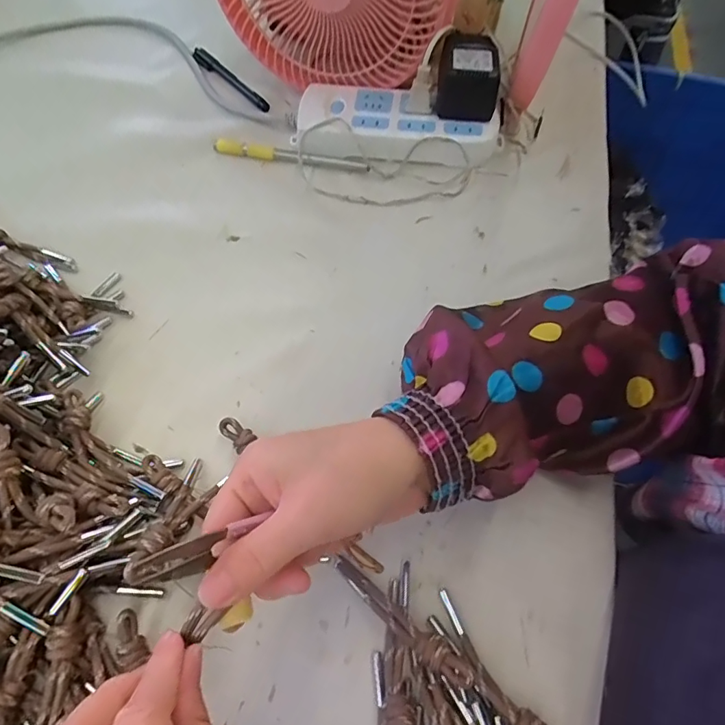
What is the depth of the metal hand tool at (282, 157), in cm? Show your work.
Opposite edges: (214, 145), (369, 170)
True size across the view ≈ 14.6 cm
Size in pixels = √((369 − 214)² + (170 − 145)²) = 157 px
Focal length ≈ 500 px
Depth = focal length × true size / size in pixels = 500 × 14.6 / 157 = 46.5 cm
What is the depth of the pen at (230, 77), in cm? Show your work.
Opposite edges: (193, 50), (268, 112)
True size across the view ≈ 10.4 cm
Size in pixels = √((268 − 193)² + (112 − 50)²) = 97 px
Depth = focal length × true size / size in pixels = 500 × 10.4 / 97 = 53.6 cm
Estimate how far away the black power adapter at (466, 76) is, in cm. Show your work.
Opposite edges: (465, 33), (465, 121)
True size across the view ≈ 8.1 cm
Size in pixels = 121 − 33 = 88 px
Depth = focal length × true size / size in pixels = 500 × 8.1 / 88 = 46.0 cm
